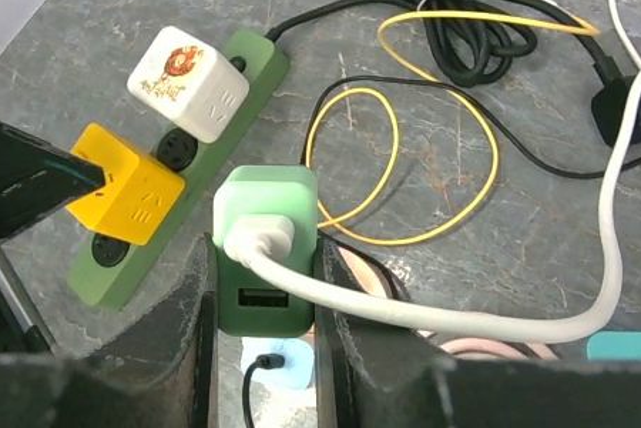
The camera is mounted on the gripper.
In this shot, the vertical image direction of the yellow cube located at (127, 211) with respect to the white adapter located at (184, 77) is down.
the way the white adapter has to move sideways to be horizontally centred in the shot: right.
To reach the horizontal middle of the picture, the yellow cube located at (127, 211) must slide right.
